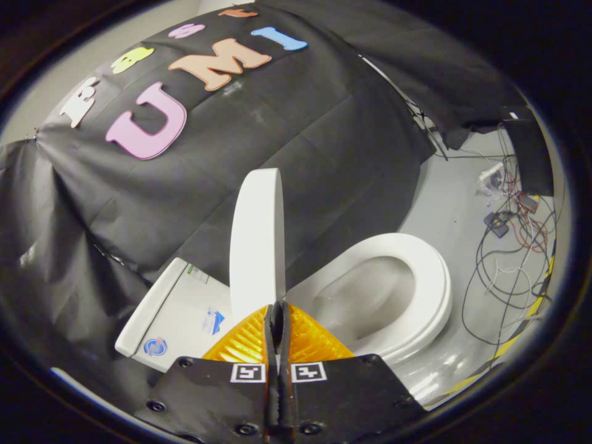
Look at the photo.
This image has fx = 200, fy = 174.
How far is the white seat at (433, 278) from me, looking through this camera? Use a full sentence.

The distance between the lens and the white seat at (433, 278) is 245 millimetres.

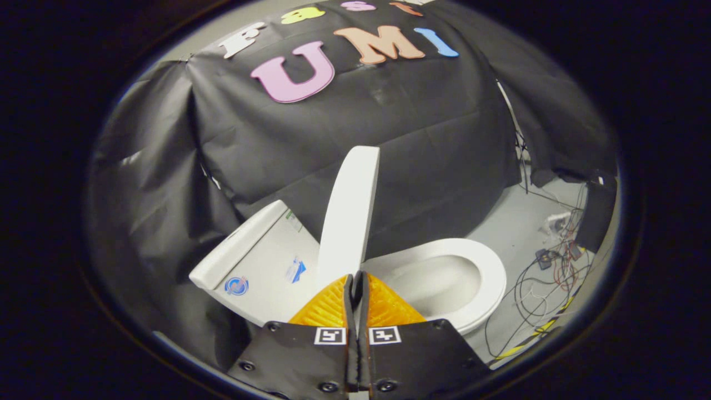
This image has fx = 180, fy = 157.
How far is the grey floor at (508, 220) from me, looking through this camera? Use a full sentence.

The distance between the lens and the grey floor at (508, 220) is 739 millimetres.

